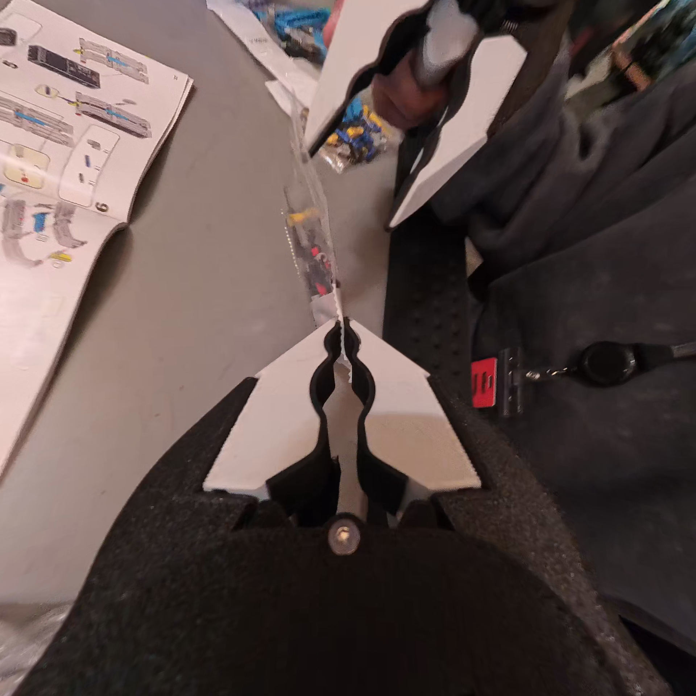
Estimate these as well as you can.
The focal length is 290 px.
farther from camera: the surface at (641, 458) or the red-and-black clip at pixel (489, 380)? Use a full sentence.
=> As for the surface at (641, 458) and the red-and-black clip at pixel (489, 380), the farther away is the red-and-black clip at pixel (489, 380).
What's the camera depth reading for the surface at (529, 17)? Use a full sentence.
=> In camera coordinates, the surface at (529, 17) has a depth of 13.9 cm.
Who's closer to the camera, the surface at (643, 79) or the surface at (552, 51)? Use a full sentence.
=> The nearer to the camera, of the surface at (643, 79) and the surface at (552, 51), is the surface at (552, 51).
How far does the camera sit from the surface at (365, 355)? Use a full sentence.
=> The surface at (365, 355) lies at roughly 10.6 cm from the camera.
